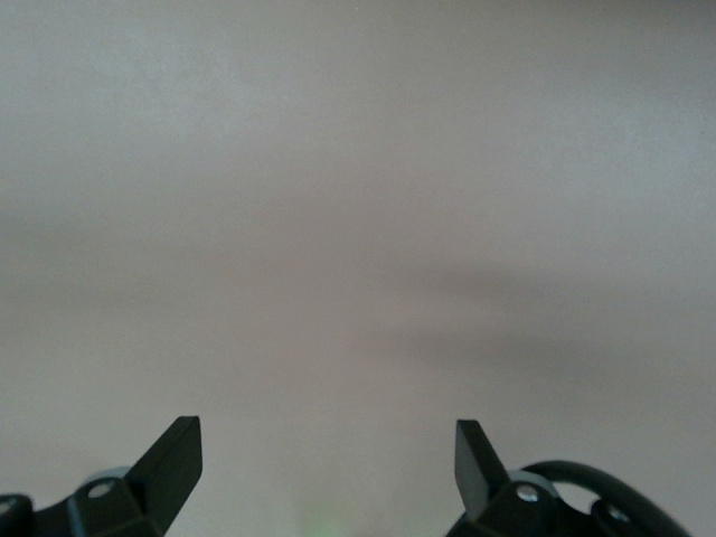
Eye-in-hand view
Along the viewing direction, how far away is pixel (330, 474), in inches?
24.6 inches
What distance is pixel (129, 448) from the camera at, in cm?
61.3 centimetres
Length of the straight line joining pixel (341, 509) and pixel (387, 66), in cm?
61.0 centimetres
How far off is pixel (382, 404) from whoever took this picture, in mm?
596 millimetres
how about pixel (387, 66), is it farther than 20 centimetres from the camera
yes
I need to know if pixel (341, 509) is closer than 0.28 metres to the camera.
no
